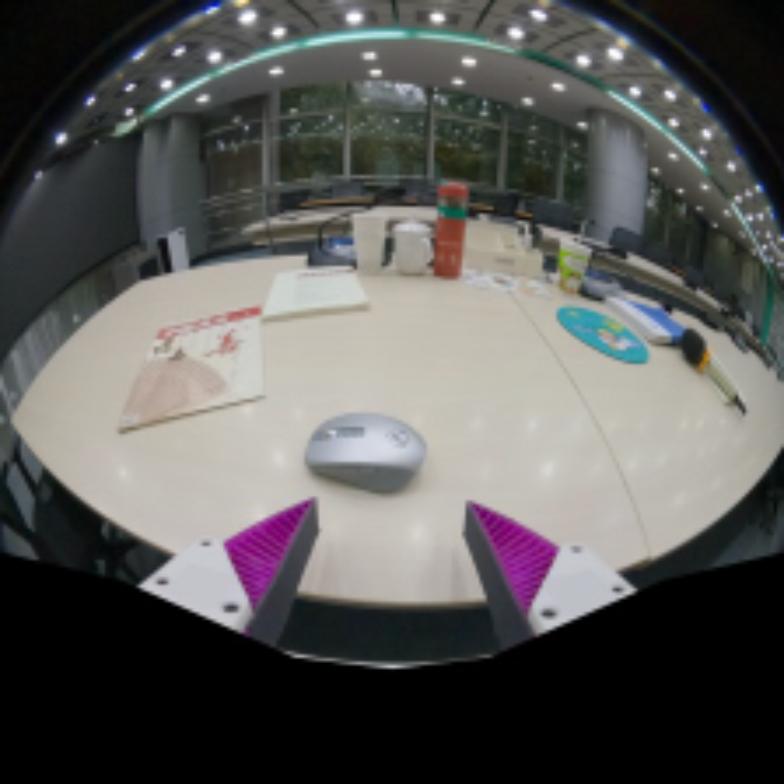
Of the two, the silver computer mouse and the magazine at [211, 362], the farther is the magazine.
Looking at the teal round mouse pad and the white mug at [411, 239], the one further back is the white mug.
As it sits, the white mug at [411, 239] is 4.6 inches tall.
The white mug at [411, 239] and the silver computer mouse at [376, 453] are 20.7 inches apart.
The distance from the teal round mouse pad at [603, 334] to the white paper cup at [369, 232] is 20.7 inches.
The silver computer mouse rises 1.3 inches from the table.
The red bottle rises 8.4 inches from the table.
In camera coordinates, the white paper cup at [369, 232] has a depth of 23.4 inches.
